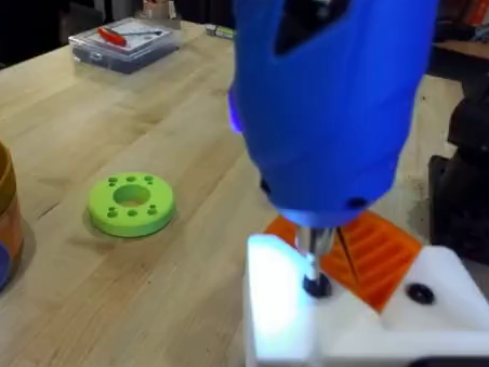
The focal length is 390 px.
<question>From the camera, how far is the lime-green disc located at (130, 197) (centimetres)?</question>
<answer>42.6cm</answer>
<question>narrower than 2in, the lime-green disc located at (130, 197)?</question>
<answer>No</answer>
